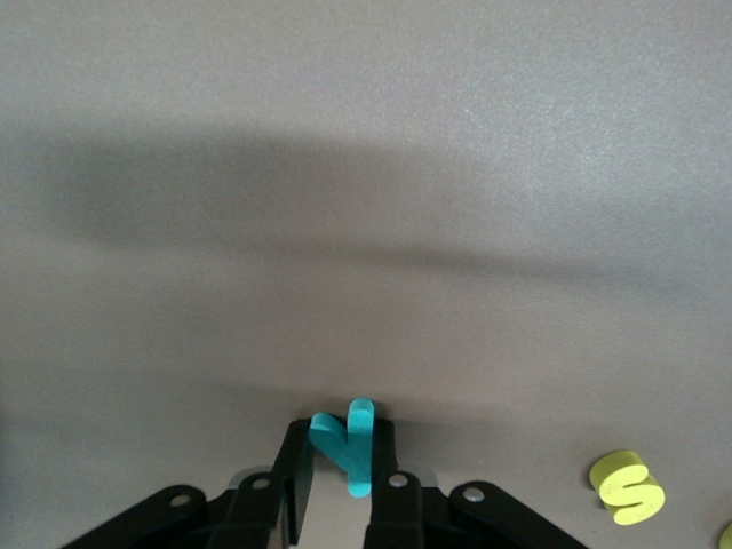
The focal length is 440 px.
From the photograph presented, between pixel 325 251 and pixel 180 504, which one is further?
pixel 325 251

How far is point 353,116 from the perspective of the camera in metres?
0.13

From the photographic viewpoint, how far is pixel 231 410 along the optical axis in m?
0.15

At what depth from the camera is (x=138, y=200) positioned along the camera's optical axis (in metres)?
0.13

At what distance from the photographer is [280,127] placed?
12.8cm

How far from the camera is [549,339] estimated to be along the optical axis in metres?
0.14

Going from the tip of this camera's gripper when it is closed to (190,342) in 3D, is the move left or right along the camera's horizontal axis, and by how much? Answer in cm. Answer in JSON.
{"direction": "left", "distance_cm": 4.9}

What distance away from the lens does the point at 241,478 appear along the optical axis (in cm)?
15.9

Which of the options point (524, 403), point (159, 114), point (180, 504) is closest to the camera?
point (180, 504)

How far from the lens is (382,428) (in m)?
0.15

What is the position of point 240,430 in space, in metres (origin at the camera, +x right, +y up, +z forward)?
(-0.046, -0.053, 0.156)

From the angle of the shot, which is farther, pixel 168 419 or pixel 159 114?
pixel 168 419

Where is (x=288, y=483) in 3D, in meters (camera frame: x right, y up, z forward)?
(-0.023, -0.058, 0.125)

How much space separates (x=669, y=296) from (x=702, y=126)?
5.1 centimetres

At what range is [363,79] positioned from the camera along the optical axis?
0.12 metres

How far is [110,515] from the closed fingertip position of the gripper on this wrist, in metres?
0.09

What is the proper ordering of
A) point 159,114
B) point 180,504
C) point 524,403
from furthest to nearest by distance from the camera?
1. point 524,403
2. point 159,114
3. point 180,504

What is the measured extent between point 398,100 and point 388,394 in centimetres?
9.3

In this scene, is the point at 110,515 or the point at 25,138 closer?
the point at 25,138

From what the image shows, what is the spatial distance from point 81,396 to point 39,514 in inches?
2.23

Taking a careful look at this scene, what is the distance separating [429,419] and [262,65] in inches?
4.85

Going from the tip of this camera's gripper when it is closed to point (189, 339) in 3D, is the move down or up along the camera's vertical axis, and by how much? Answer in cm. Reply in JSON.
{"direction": "up", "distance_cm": 4.2}

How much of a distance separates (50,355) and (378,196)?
4.83 inches

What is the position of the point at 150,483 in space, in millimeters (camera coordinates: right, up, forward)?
(-81, -76, 163)

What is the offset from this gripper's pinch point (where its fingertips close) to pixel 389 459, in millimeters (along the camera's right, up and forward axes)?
(16, 8, -31)

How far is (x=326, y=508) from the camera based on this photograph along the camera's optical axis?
165 mm

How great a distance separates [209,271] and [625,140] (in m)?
0.13
